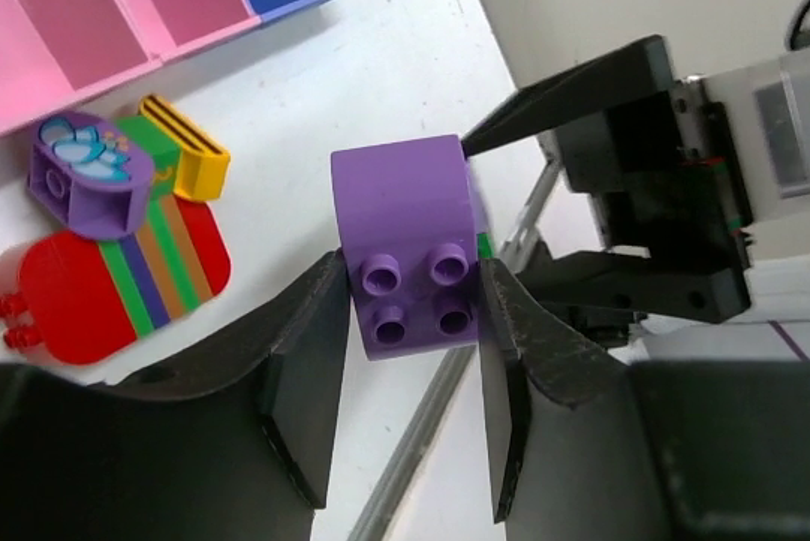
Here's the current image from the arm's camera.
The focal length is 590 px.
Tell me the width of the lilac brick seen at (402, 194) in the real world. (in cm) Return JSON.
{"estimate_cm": 3.1}
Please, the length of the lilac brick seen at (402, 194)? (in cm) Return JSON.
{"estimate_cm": 5.4}
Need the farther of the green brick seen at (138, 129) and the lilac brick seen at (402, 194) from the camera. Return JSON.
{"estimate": "green brick"}
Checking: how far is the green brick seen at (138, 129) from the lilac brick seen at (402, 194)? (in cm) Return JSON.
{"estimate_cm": 22.0}
